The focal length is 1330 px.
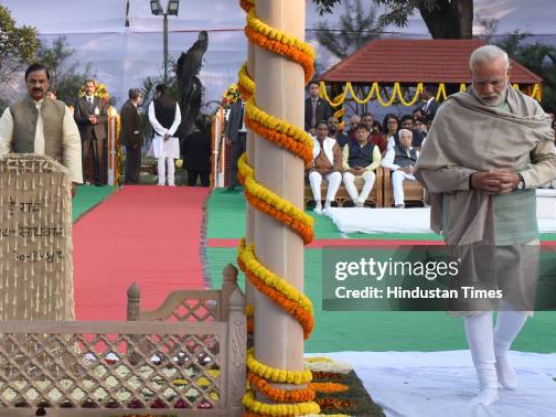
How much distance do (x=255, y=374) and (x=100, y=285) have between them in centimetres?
538

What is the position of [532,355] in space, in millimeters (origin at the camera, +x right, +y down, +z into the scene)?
(1565, 907, 8184)

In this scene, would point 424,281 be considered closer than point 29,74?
Yes

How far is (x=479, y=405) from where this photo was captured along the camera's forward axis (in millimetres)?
6568

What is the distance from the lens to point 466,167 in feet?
22.2

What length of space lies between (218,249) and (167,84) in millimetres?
14756

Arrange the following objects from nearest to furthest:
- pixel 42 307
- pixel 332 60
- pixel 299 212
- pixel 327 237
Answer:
pixel 299 212
pixel 42 307
pixel 327 237
pixel 332 60

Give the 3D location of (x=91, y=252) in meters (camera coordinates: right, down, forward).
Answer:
(-1.93, 0.45, 13.66)

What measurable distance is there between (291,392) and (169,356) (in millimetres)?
597

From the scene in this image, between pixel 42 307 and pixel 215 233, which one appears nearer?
pixel 42 307

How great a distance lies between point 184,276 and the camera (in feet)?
39.0

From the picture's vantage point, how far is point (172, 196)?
808 inches

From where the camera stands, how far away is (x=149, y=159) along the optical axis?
2962cm

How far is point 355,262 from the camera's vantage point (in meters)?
6.68

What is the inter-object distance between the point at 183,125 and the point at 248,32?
20.1m

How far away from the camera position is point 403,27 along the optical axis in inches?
1178

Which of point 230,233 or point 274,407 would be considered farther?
point 230,233

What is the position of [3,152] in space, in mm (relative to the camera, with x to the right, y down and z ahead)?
(-1765, -359, 8518)

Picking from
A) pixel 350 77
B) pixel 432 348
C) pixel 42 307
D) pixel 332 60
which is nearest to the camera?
pixel 42 307

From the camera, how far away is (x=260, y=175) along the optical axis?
6089mm

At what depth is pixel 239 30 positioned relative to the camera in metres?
30.9

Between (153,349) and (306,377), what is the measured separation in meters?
0.75

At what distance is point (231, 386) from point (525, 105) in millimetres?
2114
